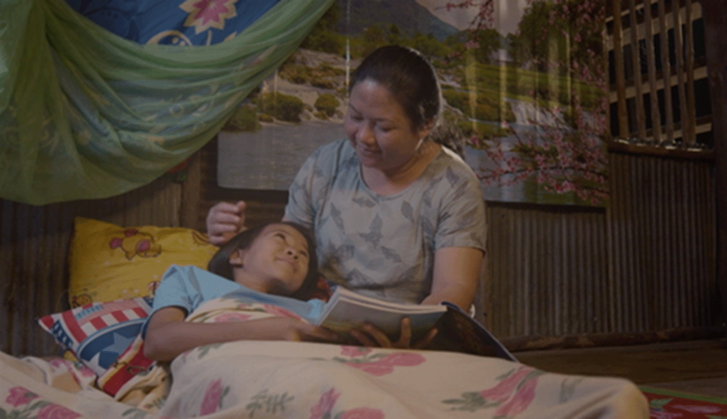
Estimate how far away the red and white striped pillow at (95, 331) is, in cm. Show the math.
Endpoints: (149, 297), (86, 366)
Real span ≈ 20.0 cm
Span in the image = √((149 - 86)² + (366 - 297)²) = 93 px
Focal length ≈ 750 px
Depth = focal length × real span / span in the image = 750 × 20.0 / 93 = 161.3 cm
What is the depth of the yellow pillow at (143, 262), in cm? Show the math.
Endpoints: (69, 254), (206, 268)
Real span ≈ 33.9 cm
Span in the image = √((206 - 69)² + (268 - 254)²) = 138 px
Depth = focal length × real span / span in the image = 750 × 33.9 / 138 = 184.2 cm
